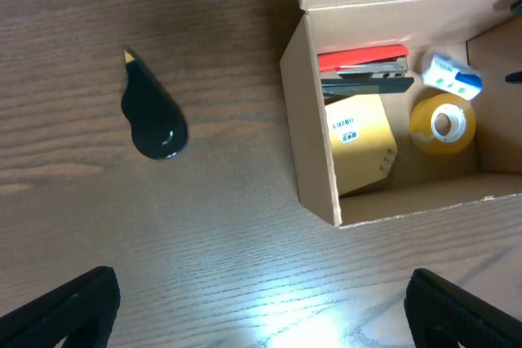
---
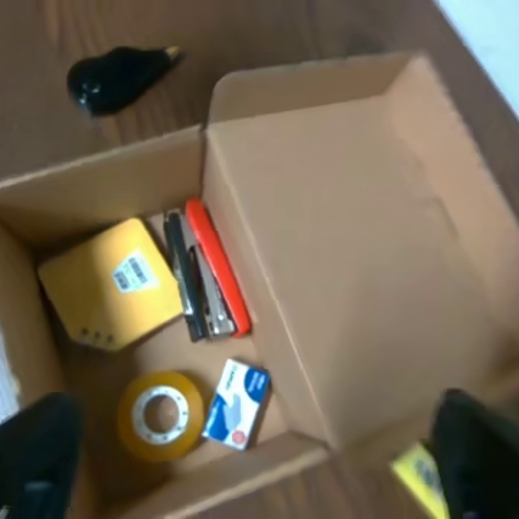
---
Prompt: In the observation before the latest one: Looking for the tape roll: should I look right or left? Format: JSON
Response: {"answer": "right"}

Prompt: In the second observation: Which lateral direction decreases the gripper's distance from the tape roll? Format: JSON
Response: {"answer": "left"}

